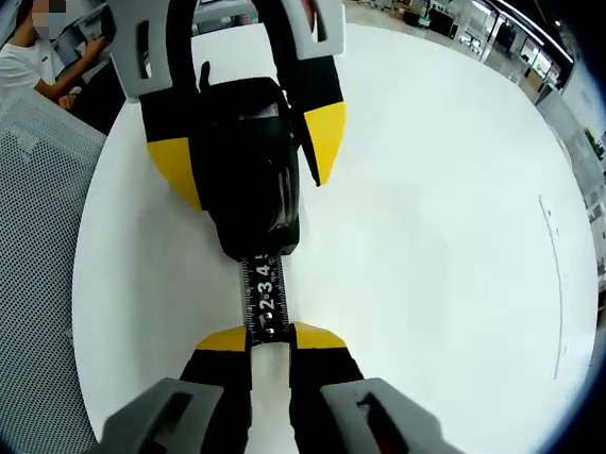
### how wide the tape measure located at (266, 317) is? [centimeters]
2.3 cm

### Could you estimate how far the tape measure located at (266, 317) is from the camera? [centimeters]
11.6 cm

